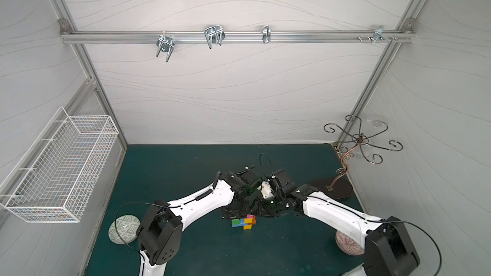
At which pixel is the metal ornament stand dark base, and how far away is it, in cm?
(332, 187), 102.9 cm
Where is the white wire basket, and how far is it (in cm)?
(55, 180), 69.5 cm
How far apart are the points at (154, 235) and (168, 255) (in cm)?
5.4
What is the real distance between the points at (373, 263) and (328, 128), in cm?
52.5
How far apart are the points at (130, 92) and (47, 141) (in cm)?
43.2
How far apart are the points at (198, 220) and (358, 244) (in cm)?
36.5
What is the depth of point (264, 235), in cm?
92.5
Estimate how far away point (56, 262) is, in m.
0.75
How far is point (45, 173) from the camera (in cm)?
67.0
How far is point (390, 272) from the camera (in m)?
0.44
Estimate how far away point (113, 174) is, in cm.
115.9
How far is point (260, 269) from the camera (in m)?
0.83
